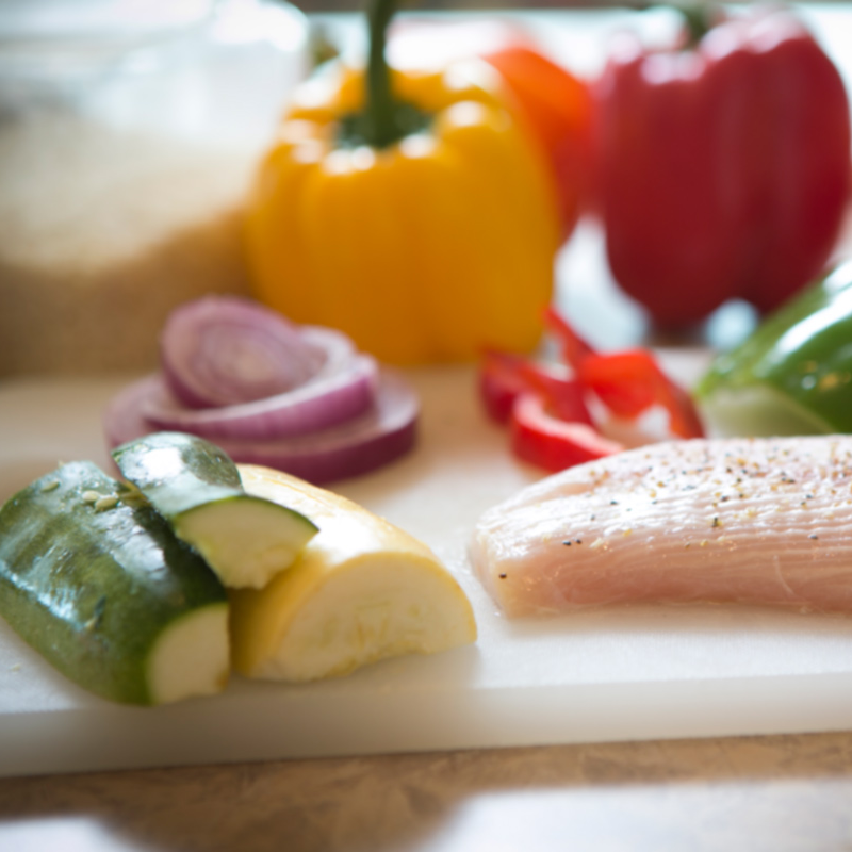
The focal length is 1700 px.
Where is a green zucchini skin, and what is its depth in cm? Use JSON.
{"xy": [213, 506], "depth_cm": 34.4}
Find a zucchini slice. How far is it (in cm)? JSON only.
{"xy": [343, 593], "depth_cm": 35.6}
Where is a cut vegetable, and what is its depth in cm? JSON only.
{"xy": [306, 448], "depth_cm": 44.2}
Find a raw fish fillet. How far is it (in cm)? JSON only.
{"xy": [817, 530], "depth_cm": 39.2}
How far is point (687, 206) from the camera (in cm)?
56.5
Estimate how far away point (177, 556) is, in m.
0.353
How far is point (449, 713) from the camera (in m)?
0.363
